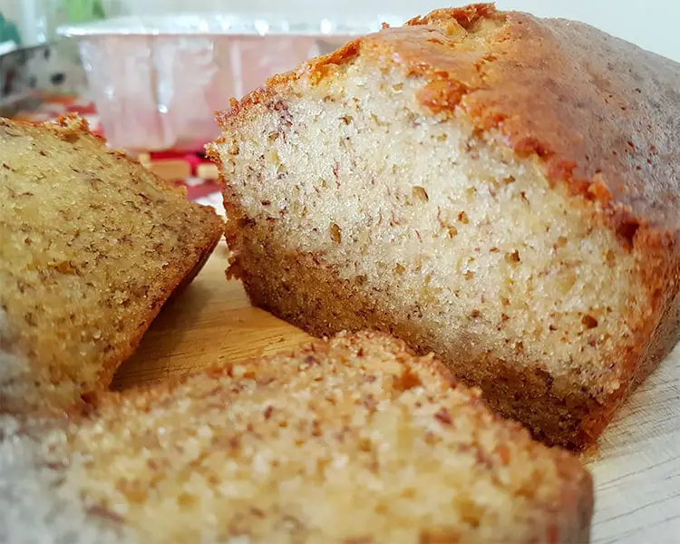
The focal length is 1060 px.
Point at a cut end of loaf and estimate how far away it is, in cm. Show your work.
Pixel: (432, 242)
Endpoints: (229, 115), (632, 373)
Size in pixels = √((632 − 229)² + (373 − 115)²) = 479 px
Real size ≈ 10.0 cm
Depth = focal length × real size / size in pixels = 1060 × 10.0 / 479 = 22.1 cm
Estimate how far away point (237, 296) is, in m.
0.278
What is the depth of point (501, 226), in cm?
21.0
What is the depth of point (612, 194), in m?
0.198
